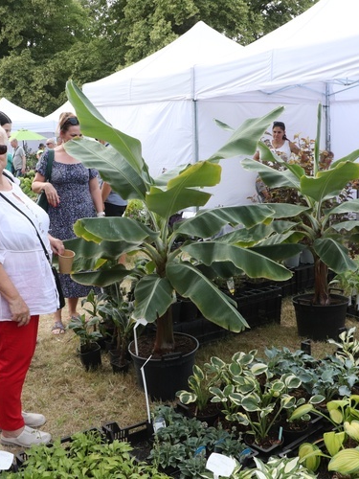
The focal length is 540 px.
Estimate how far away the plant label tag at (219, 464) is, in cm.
197.6
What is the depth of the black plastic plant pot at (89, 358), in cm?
437.5
